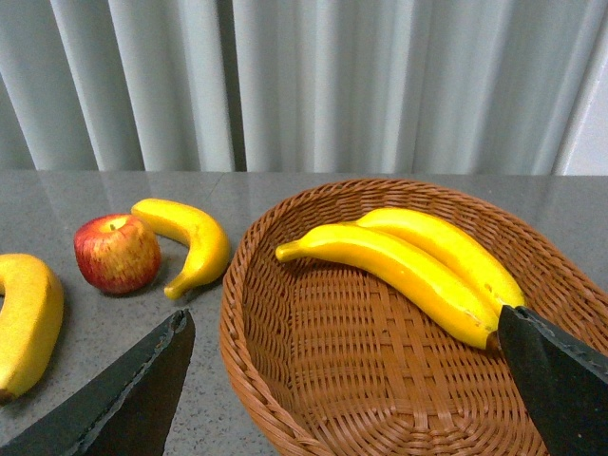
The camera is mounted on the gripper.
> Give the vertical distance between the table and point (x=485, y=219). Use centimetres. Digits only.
5.7
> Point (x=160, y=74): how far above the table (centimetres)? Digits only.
15.0
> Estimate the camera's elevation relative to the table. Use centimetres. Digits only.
23.0
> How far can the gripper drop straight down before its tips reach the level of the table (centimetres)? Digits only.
16.1
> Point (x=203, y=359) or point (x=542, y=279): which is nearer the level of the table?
point (x=203, y=359)
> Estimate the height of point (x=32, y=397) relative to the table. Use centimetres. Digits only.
0.0
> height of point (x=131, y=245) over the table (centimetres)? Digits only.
5.2
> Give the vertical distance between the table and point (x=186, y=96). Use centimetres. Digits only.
11.5
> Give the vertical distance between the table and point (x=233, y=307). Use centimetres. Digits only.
6.7
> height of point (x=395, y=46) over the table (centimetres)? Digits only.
19.4
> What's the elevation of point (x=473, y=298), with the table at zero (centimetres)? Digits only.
4.5
